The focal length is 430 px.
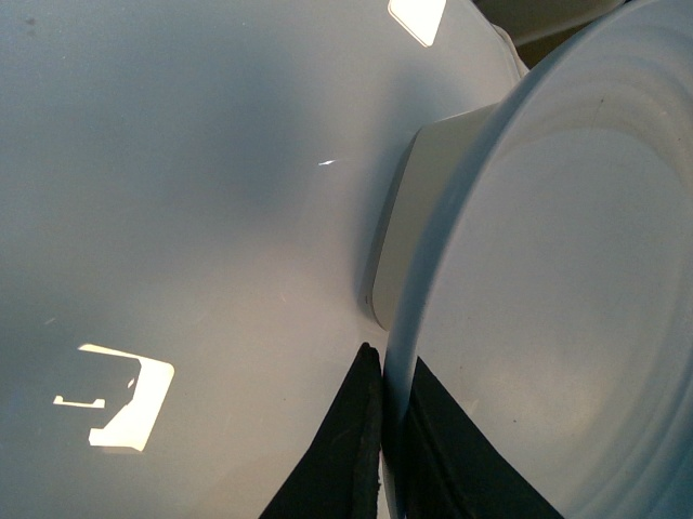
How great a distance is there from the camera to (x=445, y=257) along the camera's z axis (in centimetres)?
8.6

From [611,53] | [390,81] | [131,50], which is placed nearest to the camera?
[611,53]

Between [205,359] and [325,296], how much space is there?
0.434 feet

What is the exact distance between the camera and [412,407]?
7.8 centimetres

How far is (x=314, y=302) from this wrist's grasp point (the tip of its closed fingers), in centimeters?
33.7

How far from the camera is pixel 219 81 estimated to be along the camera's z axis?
0.380 meters

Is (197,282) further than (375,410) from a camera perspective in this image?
Yes

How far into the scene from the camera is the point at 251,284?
397mm

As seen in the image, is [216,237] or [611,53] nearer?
[611,53]

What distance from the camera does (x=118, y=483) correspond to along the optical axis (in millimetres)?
330

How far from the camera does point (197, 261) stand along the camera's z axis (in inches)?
14.53

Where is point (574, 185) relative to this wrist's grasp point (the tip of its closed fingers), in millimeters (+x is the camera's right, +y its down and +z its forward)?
(66, -47, 38)

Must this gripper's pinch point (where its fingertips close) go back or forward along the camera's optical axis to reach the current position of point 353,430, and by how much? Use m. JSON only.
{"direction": "back", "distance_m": 0.030}

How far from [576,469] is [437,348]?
10.1 cm

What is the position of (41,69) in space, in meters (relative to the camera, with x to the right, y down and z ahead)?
(-0.215, -0.139, 0.303)

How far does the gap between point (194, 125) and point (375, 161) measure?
0.649 feet

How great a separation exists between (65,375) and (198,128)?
221 millimetres

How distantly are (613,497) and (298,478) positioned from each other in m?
0.178

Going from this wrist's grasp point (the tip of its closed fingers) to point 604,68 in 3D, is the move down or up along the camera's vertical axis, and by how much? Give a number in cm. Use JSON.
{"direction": "up", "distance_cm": 7.9}

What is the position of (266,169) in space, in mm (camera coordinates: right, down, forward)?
(-74, -90, 406)

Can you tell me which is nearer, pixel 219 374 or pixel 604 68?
pixel 604 68

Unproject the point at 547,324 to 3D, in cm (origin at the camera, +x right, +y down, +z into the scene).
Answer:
(6.7, 2.0, 14.4)

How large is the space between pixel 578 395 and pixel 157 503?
33.5cm

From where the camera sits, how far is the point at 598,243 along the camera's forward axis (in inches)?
5.96

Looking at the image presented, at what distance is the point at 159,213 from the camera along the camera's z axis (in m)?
0.351

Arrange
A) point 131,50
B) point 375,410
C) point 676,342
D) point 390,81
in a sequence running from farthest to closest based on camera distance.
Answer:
point 390,81 → point 131,50 → point 676,342 → point 375,410

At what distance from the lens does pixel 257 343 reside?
0.400m
